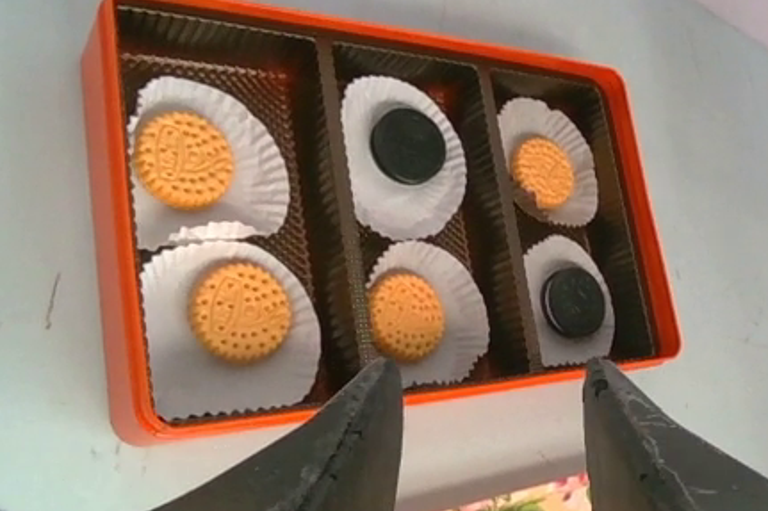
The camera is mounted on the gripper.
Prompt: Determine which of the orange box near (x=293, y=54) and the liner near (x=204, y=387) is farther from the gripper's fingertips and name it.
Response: the orange box

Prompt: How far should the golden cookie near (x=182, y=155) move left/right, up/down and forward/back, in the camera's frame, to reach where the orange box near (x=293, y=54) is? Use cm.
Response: right: 4.5 centimeters, up: 5.9 centimeters, forward: 3.2 centimeters

